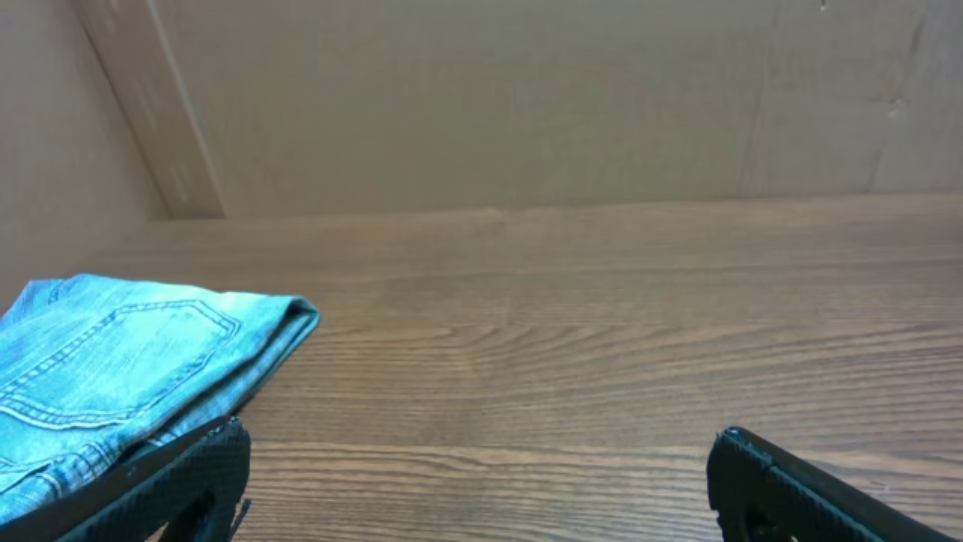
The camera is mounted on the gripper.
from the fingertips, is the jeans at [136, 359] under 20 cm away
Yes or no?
No
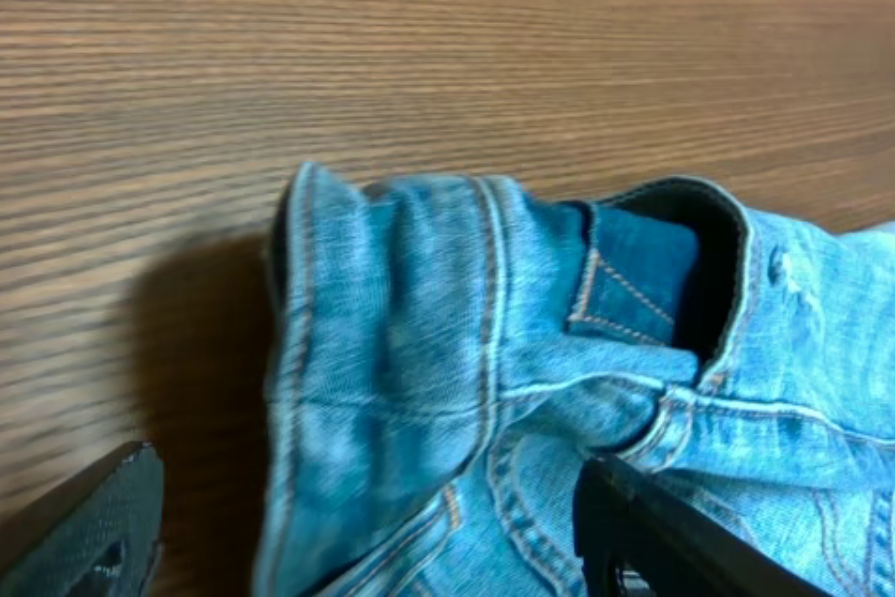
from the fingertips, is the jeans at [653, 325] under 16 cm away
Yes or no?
Yes
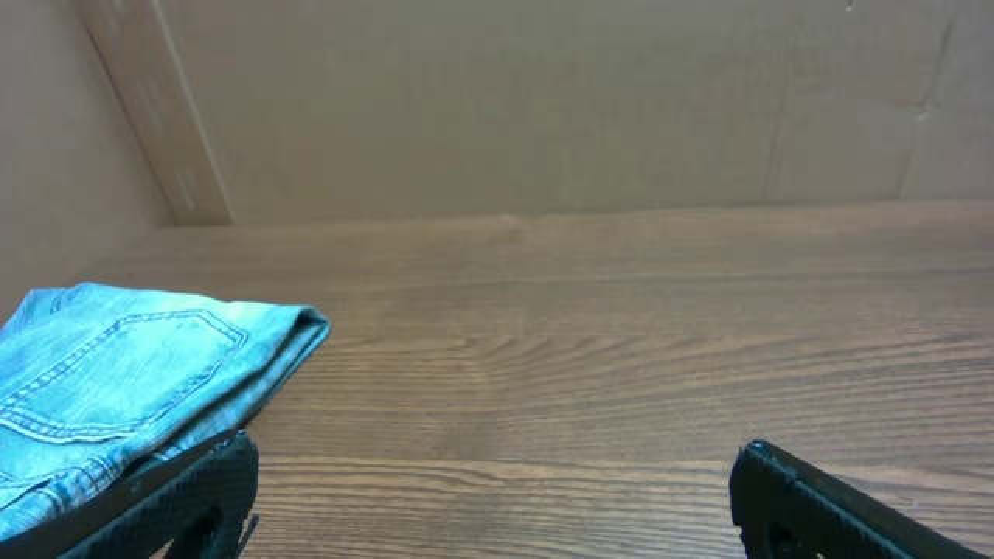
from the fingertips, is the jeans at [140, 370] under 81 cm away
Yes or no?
Yes
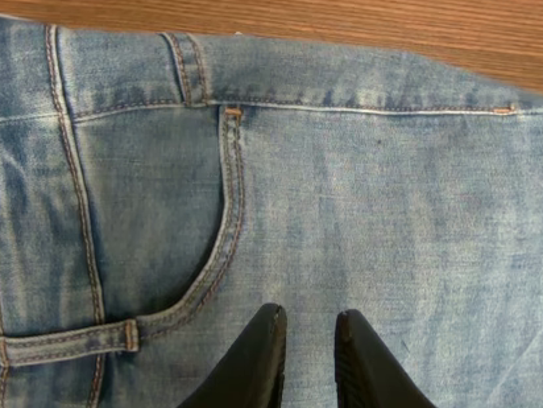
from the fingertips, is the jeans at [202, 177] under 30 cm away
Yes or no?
Yes
